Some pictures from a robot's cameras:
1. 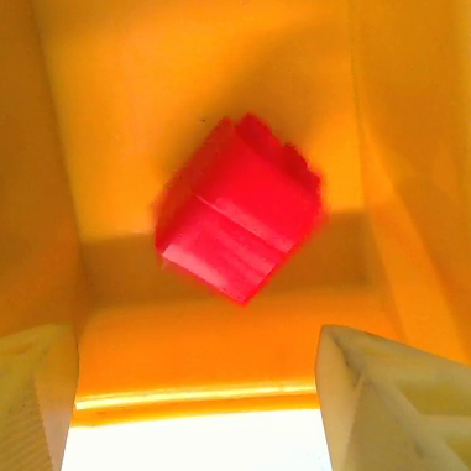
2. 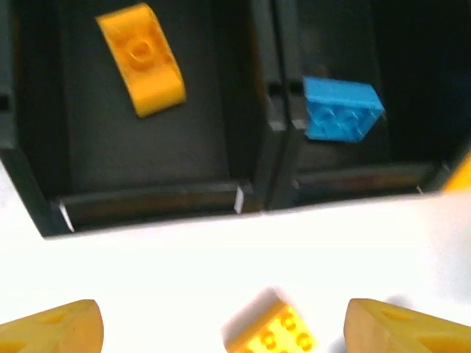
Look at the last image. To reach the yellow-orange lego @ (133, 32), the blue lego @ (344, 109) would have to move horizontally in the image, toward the left.
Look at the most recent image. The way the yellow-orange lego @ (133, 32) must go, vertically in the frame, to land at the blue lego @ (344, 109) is down.
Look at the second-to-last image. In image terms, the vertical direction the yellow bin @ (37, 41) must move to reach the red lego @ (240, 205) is down.
